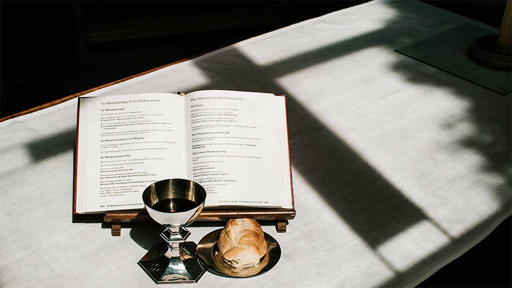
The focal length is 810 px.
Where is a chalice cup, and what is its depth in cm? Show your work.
Position in the image: (174, 220)
Edge pixels: (172, 282), (174, 179)
Apparent size = sqrt((174 - 172)^2 + (282 - 179)^2) = 103 px
Physical size: about 14.9 cm
Distance = focal length * physical size / apparent size = 810 * 14.9 / 103 = 117.2 cm
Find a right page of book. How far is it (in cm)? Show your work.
Position in the image: (238, 147)
Edge pixels: (213, 90), (264, 206)
Apparent size = sqrt((264 - 213)^2 + (206 - 90)^2) = 127 px
Physical size: about 20.0 cm
Distance = focal length * physical size / apparent size = 810 * 20.0 / 127 = 127.6 cm
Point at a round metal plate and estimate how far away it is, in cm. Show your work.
Position in the image: (228, 271)
Edge pixels: (196, 254), (278, 260)
Apparent size = sqrt((278 - 196)^2 + (260 - 254)^2) = 82 px
Physical size: about 12.0 cm
Distance = focal length * physical size / apparent size = 810 * 12.0 / 82 = 118.5 cm
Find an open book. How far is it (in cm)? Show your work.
Position in the image: (182, 148)
Edge pixels: (76, 150), (288, 147)
Apparent size = sqrt((288 - 76)^2 + (150 - 147)^2) = 212 px
Physical size: about 33.3 cm
Distance = focal length * physical size / apparent size = 810 * 33.3 / 212 = 127.2 cm
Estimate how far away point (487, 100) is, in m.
1.624
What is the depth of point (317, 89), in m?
1.631
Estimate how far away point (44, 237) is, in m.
1.232
